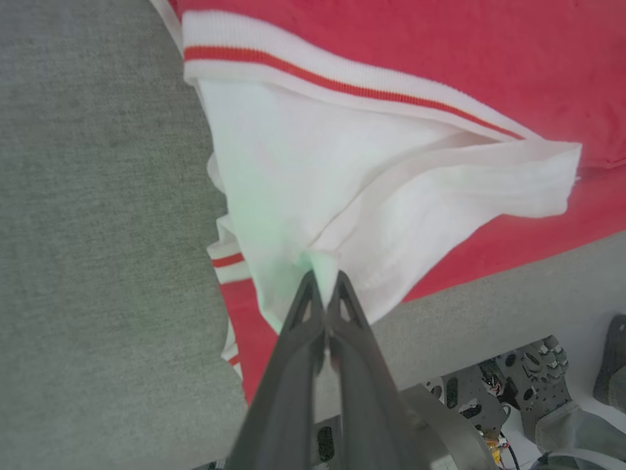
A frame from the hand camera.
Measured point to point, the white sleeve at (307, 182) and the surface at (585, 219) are 20.3 centimetres apart.
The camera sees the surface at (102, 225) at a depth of 14.2 centimetres.
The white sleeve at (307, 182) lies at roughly 13.4 centimetres from the camera.
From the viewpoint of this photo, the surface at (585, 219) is 20.8 centimetres away.
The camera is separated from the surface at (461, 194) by 15.8 centimetres.
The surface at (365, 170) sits 14.4 centimetres from the camera.
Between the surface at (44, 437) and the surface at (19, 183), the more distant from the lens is the surface at (44, 437).
